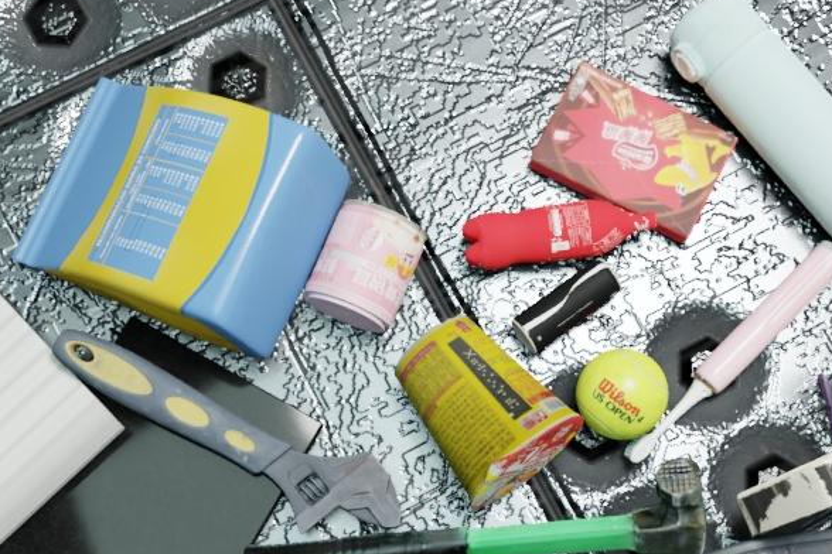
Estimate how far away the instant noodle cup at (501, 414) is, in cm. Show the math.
Opposite edges: (421, 338), (535, 474)
Actual size ≈ 12.5 cm
Apparent size = √((535 − 421)² + (474 − 338)²) = 177 px
Focal length ≈ 1300 px
Depth = focal length × actual size ÷ apparent size = 1300 × 12.5 ÷ 177 = 91.8 cm
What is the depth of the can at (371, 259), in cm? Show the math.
Opposite edges: (391, 209), (341, 321)
Actual size ≈ 8.8 cm
Apparent size = √((391 − 341)² + (321 − 209)²) = 123 px
Depth = focal length × actual size ÷ apparent size = 1300 × 8.8 ÷ 123 = 93.0 cm
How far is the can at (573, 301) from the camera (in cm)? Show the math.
Opposite edges: (516, 336), (611, 263)
Actual size ≈ 8.8 cm
Apparent size = √((611 − 516)² + (336 − 263)²) = 120 px
Depth = focal length × actual size ÷ apparent size = 1300 × 8.8 ÷ 120 = 95.3 cm
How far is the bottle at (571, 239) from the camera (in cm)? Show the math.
Opposite edges: (465, 250), (656, 224)
Actual size ≈ 14.1 cm
Apparent size = √((656 − 465)² + (250 − 224)²) = 193 px
Depth = focal length × actual size ÷ apparent size = 1300 × 14.1 ÷ 193 = 95.0 cm
